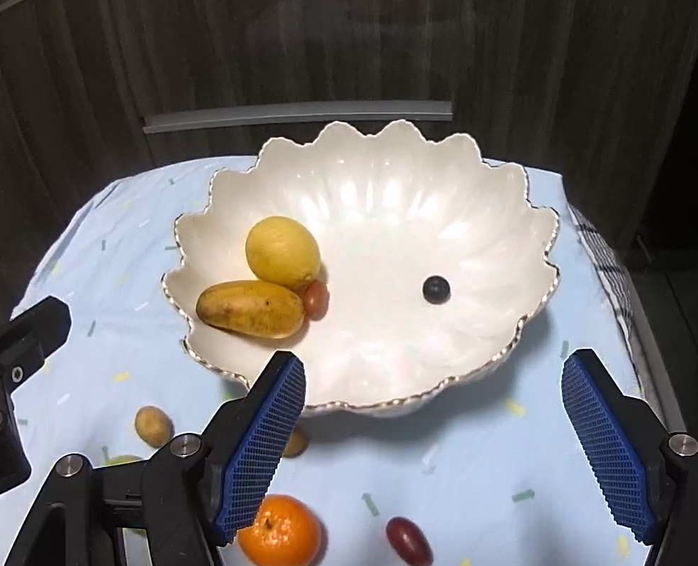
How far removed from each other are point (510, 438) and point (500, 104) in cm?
57.4

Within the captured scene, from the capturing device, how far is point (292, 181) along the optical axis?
397 mm

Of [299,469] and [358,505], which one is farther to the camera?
[299,469]

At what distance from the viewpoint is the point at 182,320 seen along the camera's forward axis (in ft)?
1.143

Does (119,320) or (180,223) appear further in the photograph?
(119,320)

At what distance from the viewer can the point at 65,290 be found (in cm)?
37.7

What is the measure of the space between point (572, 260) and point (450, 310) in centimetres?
11.6

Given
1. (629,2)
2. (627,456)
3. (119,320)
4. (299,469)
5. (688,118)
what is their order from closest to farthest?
1. (627,456)
2. (299,469)
3. (119,320)
4. (629,2)
5. (688,118)

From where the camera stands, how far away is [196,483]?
7.6 centimetres

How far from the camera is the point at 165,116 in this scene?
0.735 meters

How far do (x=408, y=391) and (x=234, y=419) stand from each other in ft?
0.631

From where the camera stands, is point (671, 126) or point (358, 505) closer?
point (358, 505)

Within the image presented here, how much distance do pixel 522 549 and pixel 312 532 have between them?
4.59 inches

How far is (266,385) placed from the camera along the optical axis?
10.2cm

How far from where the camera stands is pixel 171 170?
1.630 feet

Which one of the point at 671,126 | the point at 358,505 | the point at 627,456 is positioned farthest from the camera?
the point at 671,126

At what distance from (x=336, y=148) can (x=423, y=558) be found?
0.342 m

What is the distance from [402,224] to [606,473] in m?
0.327

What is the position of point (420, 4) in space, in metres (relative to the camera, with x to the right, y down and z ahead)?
(0.089, -0.403, 0.542)

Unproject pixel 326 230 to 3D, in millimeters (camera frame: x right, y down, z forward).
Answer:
(-21, -47, 397)

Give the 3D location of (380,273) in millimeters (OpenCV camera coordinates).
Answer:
(25, -8, 357)

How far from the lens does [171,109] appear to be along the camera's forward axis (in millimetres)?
722

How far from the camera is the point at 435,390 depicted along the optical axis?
0.222m
